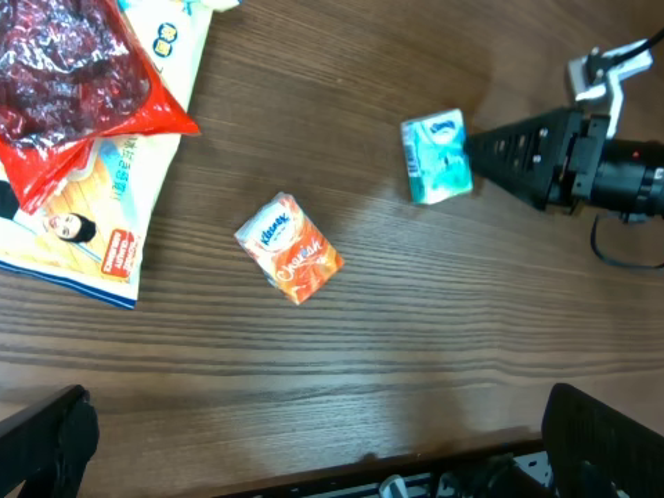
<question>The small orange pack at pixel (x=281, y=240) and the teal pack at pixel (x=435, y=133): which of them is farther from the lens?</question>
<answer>Measured from the camera, the farther of the small orange pack at pixel (x=281, y=240) and the teal pack at pixel (x=435, y=133) is the teal pack.</answer>
